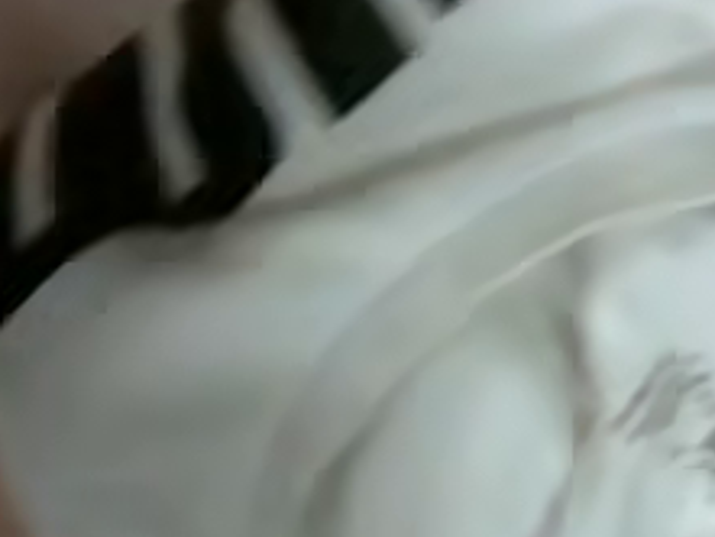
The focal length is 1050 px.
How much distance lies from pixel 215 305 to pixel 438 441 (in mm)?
48

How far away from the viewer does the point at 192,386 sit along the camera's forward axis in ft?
0.682

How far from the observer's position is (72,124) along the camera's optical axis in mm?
233

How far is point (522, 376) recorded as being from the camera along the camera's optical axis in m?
0.191

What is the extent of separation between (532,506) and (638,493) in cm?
2.1

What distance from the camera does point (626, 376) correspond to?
184mm

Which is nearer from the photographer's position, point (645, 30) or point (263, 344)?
point (645, 30)

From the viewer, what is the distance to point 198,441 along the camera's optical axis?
211mm

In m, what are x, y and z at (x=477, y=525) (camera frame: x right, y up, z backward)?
(0.023, -0.049, -0.202)

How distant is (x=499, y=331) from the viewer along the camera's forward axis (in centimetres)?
19.0

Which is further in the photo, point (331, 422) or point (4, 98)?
point (4, 98)

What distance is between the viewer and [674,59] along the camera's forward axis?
0.164 m

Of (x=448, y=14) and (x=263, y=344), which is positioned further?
(x=263, y=344)

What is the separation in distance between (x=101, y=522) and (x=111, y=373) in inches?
1.21

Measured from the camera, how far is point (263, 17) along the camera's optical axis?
0.691ft

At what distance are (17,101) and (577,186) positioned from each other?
0.175m

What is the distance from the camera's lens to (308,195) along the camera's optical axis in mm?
198

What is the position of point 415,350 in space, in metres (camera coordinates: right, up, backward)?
(0.011, -0.015, -0.195)

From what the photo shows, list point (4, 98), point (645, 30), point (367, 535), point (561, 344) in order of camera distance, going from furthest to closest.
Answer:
point (4, 98), point (367, 535), point (561, 344), point (645, 30)

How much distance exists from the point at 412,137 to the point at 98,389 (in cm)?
7.8

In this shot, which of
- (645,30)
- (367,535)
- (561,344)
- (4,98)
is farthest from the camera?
(4,98)

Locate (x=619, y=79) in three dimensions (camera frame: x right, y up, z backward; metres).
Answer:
(0.043, 0.031, -0.168)

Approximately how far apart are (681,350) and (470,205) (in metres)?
0.045
